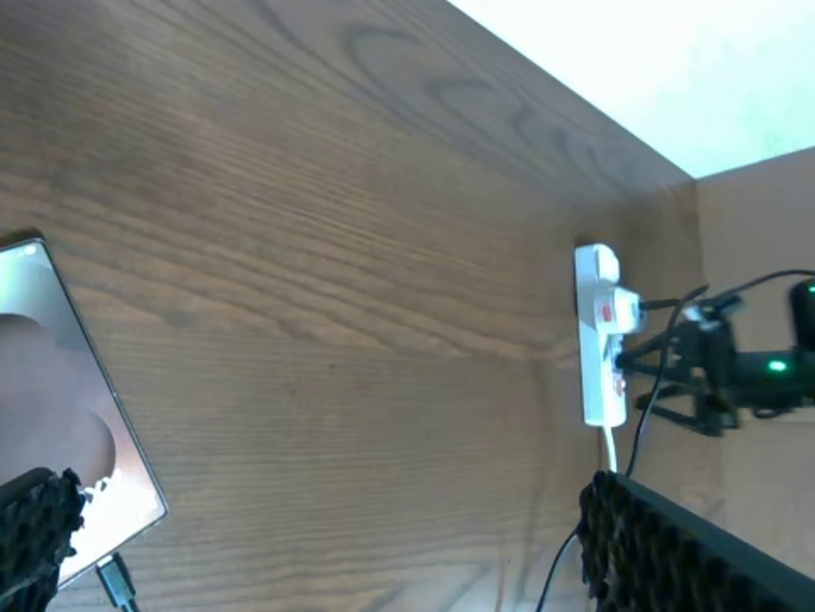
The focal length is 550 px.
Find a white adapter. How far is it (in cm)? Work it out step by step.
Location: (610, 317)
Edge pixels: (605, 246), (615, 426)
Span in the image = √((615 − 605)² + (426 − 246)²) = 180 px
True span ≈ 20.4 cm
Depth = focal length × true span / span in the image = 550 × 20.4 / 180 = 62.3 cm
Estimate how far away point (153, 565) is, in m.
0.302
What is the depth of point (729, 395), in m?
0.529
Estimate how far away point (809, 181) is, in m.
0.833
